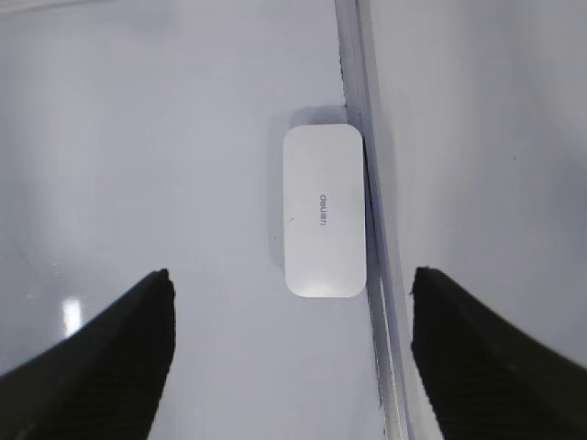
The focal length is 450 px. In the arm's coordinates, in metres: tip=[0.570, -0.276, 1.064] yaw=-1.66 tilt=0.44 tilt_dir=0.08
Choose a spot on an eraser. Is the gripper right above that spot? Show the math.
Eraser: at (323, 211)
Where the gripper would land: (310, 238)
Offset right in the image ≈ 0.011 m
Offset up in the image ≈ 0.021 m
Image right, in the arm's axes = (cos(yaw), sin(yaw)) = (cos(-1.66), sin(-1.66)) = (-0.089, -0.996)
Image up, in the arm's axes = (-sin(yaw), cos(yaw)) = (0.996, -0.089)
Move = offset right × image right + offset up × image up = 0.011 × (-0.089, -0.996) + 0.021 × (0.996, -0.089) = (0.020, -0.013) m
Goal = tip + move = (0.570, -0.276) + (0.020, -0.013) = (0.590, -0.289) m
Distance to move = √(0.020² + (-0.013)²) = 0.024 m
Lined up (within 0.02 m)? 0.024 ≥ 0.02, so no
